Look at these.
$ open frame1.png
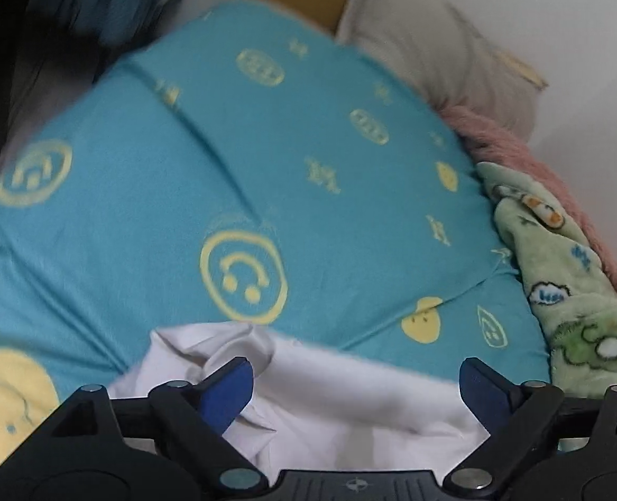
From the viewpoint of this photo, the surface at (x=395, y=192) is 523 mm away.
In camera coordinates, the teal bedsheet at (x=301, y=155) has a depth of 440 mm.
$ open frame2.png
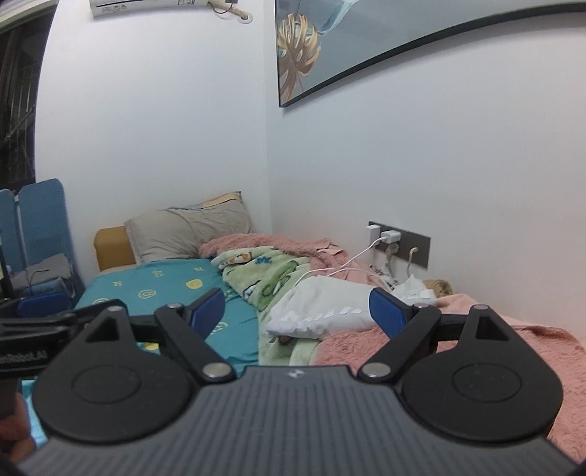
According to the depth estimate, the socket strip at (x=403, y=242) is 729 mm from the camera.
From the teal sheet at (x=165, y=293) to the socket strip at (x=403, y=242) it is 849 mm.
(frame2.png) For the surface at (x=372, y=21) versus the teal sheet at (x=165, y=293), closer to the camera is the surface at (x=372, y=21).
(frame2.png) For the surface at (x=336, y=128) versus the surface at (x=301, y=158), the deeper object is the surface at (x=301, y=158).
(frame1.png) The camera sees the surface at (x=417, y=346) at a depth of 354 mm.
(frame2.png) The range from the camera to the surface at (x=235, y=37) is 1418 mm.
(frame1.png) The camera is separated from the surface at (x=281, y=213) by 356 mm.
